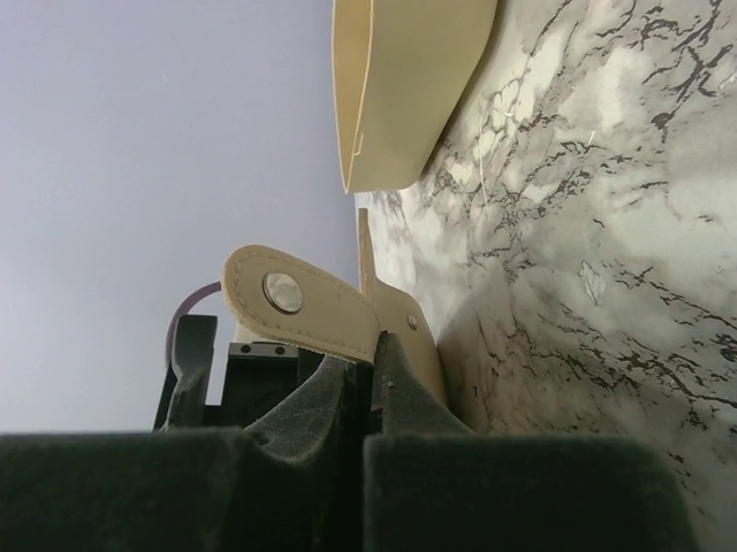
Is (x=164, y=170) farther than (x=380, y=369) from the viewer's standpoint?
Yes

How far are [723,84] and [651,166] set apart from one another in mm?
21

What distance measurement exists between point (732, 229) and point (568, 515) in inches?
2.83

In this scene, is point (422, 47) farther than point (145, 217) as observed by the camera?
No

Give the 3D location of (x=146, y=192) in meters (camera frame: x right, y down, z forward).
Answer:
(-0.319, -0.120, 0.734)

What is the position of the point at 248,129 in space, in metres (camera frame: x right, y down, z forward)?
(-0.175, -0.215, 0.740)

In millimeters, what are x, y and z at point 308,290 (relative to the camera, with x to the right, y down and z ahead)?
(-13, 3, 108)

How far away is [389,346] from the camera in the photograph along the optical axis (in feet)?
0.413

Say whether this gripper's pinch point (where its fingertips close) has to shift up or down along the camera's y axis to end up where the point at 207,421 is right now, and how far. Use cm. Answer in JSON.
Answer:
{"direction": "down", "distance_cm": 5.6}

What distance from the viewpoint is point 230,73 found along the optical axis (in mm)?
728

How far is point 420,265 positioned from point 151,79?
0.592m

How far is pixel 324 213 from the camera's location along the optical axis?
0.769 metres

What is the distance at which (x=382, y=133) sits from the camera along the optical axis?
21.5cm

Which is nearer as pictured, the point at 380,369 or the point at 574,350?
the point at 380,369

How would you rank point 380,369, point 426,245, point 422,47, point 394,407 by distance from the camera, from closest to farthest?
point 394,407, point 380,369, point 422,47, point 426,245

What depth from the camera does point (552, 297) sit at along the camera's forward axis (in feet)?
0.469

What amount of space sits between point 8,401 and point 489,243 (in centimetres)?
82.8

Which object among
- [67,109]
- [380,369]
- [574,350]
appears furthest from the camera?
[67,109]

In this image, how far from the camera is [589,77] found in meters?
0.115

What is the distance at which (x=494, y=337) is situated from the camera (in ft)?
0.636

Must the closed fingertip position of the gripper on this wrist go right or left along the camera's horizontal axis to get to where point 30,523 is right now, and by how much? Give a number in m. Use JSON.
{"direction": "left", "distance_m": 0.022}

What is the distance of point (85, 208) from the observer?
727 millimetres

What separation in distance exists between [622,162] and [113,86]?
0.771 m

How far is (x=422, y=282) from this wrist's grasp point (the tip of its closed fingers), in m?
0.172

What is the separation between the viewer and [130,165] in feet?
2.385

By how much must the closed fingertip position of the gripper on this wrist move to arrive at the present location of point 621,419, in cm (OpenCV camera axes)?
(5.7, 1.4, -3.5)

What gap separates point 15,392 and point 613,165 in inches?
34.72
